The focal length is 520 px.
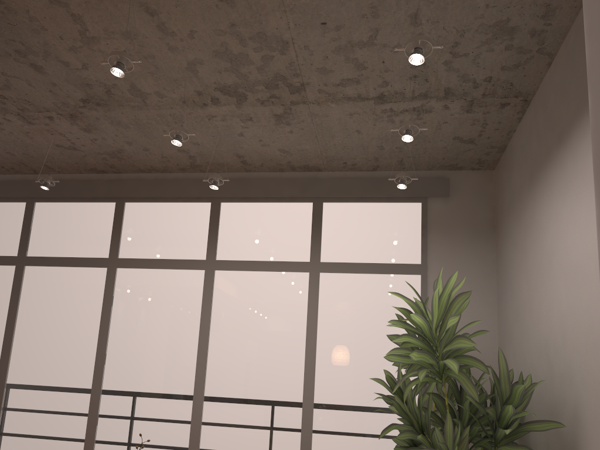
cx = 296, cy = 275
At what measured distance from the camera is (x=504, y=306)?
168 inches

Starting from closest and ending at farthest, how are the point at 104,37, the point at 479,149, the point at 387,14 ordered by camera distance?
the point at 387,14
the point at 104,37
the point at 479,149

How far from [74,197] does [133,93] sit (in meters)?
2.01

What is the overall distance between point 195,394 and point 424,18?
11.7ft

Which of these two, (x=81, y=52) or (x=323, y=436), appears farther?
(x=323, y=436)

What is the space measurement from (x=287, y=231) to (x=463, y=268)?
5.43 feet

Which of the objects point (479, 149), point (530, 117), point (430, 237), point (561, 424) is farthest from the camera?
point (430, 237)

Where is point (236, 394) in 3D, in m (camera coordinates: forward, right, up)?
(4.72, -0.55, -1.08)

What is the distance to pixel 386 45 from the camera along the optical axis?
123 inches

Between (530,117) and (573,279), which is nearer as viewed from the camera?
(573,279)

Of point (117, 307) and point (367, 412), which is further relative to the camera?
point (117, 307)

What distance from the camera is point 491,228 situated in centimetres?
467

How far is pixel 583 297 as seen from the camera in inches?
102

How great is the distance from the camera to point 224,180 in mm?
4298

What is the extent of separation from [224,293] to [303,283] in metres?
0.77

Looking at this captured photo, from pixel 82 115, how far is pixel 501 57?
10.4 ft

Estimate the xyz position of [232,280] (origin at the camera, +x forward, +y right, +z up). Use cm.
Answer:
(495, -61, -5)

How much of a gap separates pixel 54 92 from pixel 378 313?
317 cm

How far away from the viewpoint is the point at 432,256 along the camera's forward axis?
4704mm

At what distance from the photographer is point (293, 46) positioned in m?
3.17

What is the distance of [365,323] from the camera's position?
4.67 metres

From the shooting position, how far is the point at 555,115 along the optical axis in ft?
10.2

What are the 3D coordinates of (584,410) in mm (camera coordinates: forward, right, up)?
(2560, 1426, -669)
